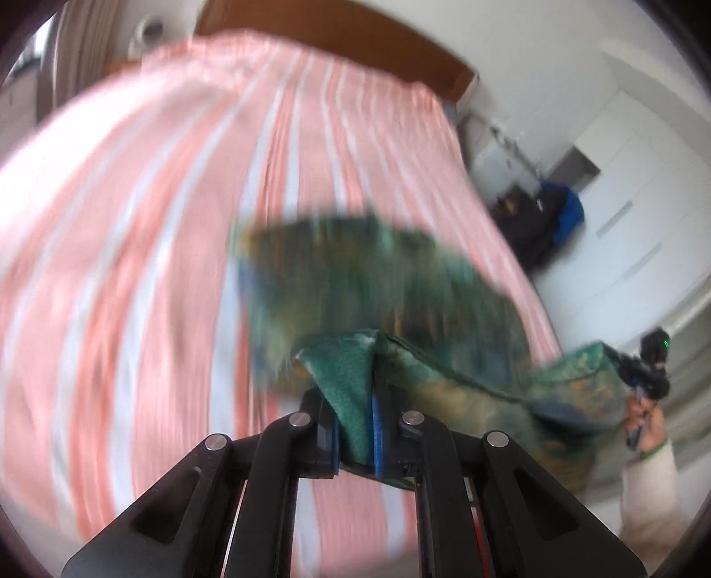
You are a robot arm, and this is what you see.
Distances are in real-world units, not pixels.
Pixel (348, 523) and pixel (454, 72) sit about 220.2 cm from each other.
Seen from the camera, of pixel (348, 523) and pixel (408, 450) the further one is pixel (348, 523).
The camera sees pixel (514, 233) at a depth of 173.5 cm.
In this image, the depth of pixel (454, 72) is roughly 131.8 cm.
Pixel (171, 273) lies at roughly 28.3 cm from the camera.
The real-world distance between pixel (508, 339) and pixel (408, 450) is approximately 49.0 cm.
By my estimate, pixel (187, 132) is 42.8 cm from the camera.
